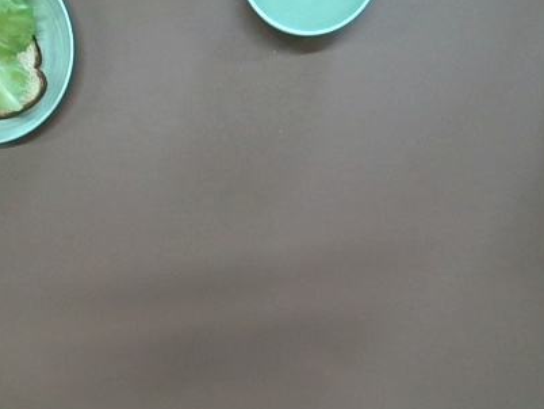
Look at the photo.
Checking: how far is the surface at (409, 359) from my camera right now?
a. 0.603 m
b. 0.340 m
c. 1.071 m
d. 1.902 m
a. 0.603 m
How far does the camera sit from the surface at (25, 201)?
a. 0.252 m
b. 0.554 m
b. 0.554 m
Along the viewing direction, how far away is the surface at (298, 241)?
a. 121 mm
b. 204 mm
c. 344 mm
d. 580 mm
d. 580 mm
